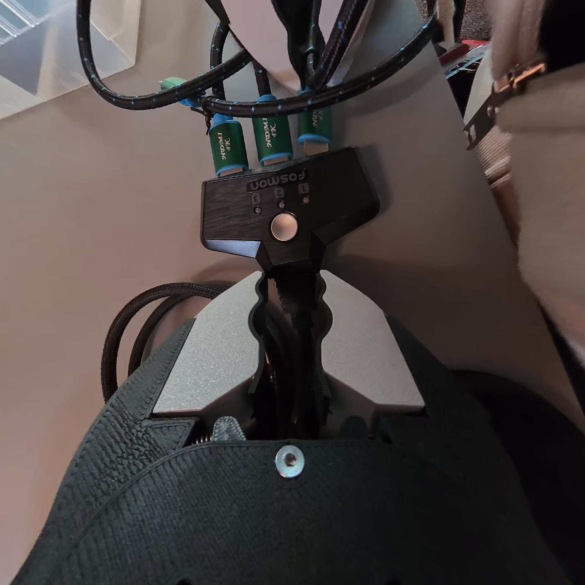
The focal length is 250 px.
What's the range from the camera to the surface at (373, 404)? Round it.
0.06 meters
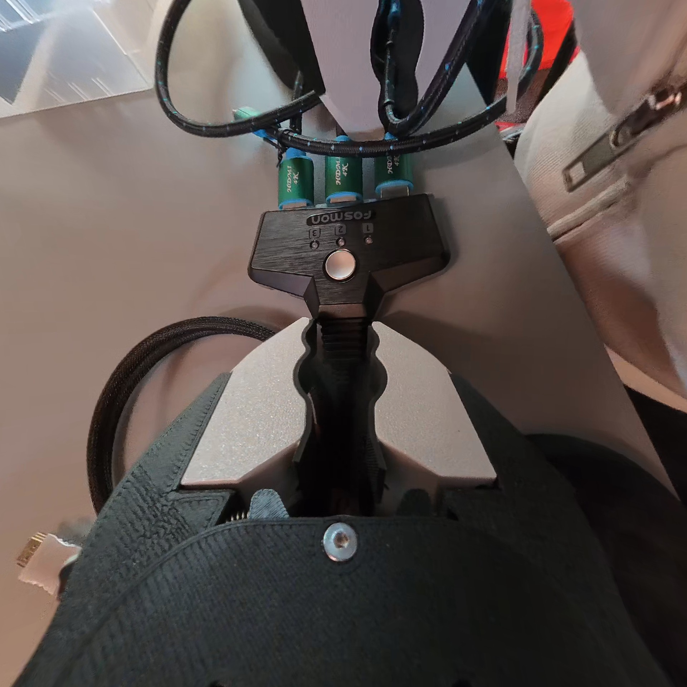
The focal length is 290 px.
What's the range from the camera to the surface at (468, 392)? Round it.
0.09 meters
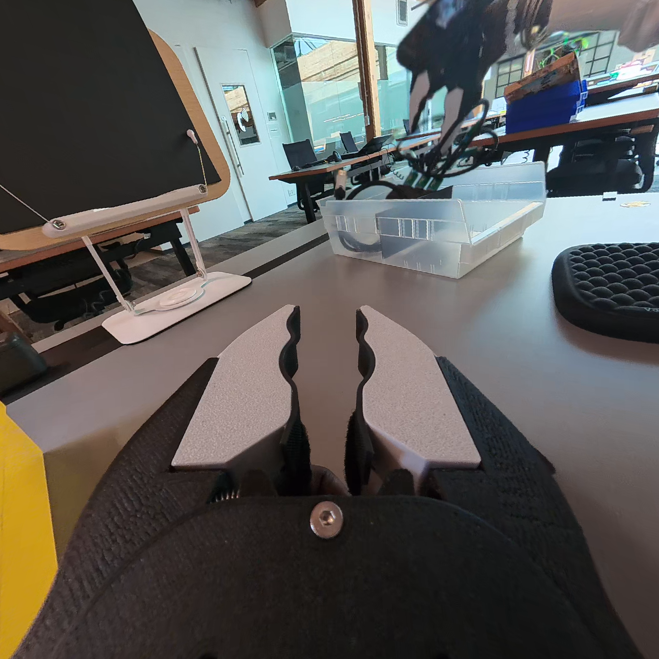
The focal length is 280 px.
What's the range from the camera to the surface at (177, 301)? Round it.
0.47 meters
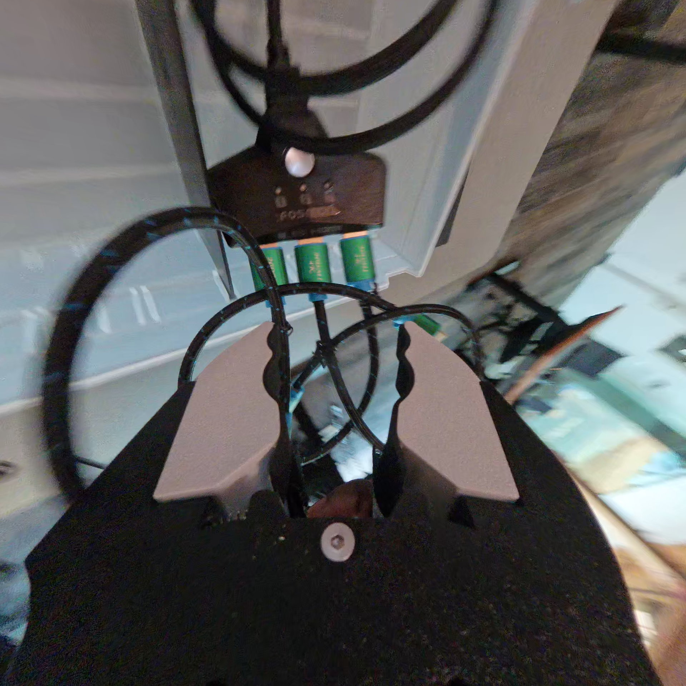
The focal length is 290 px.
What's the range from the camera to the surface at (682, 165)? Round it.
2.93 meters
